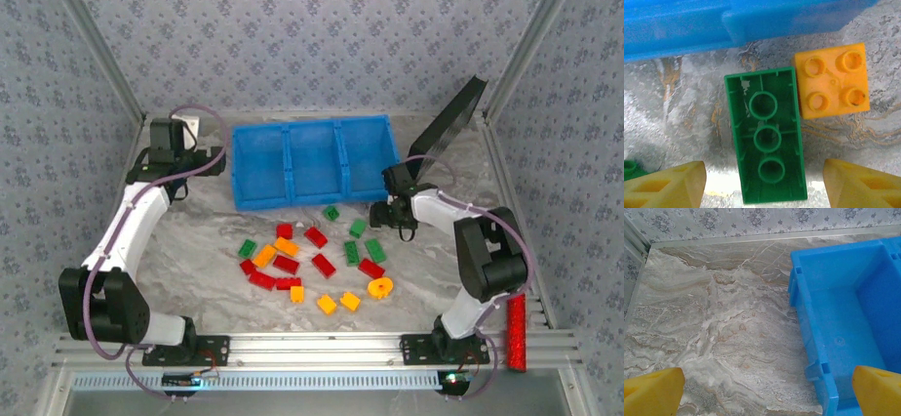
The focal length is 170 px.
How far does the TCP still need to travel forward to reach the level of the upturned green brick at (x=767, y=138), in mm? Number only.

7

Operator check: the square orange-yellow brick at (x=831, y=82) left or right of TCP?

right

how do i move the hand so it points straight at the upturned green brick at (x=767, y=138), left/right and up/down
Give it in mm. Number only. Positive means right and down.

1, -15

